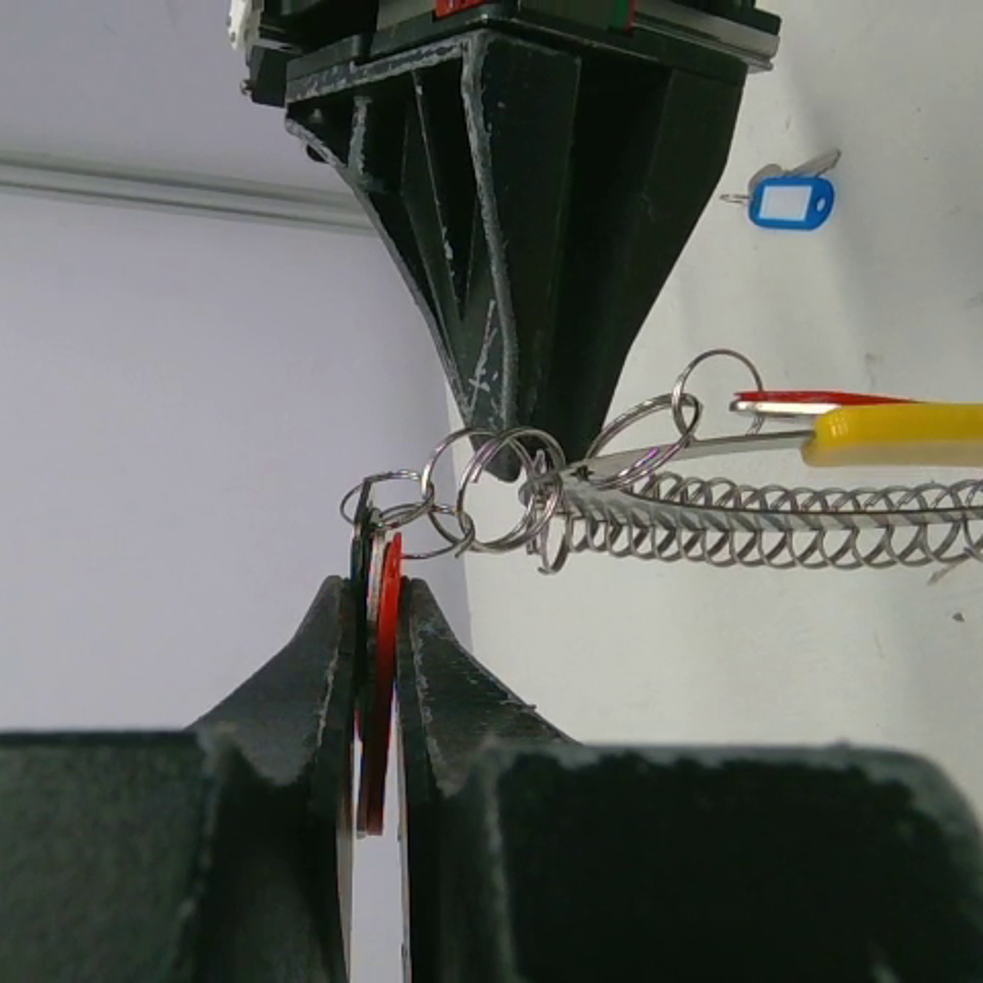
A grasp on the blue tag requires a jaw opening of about 2.3 cm.
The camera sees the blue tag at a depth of 36.1 cm.
